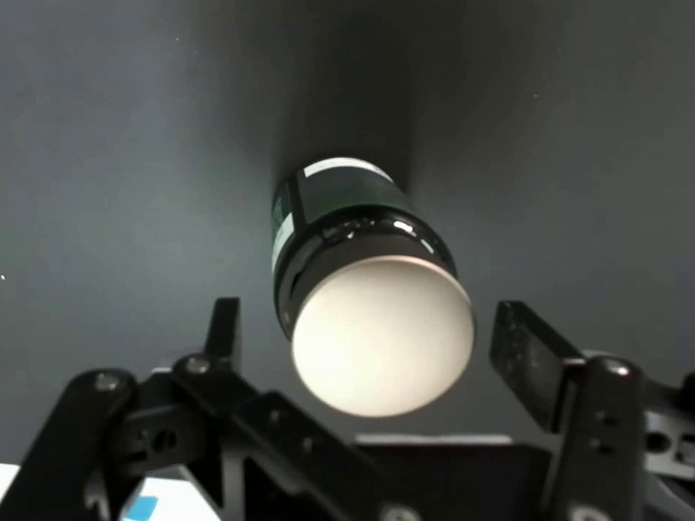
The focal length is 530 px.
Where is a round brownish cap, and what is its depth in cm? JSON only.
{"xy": [382, 336], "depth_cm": 15.6}
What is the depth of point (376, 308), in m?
0.152
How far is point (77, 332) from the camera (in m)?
0.288
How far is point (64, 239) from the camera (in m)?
0.266
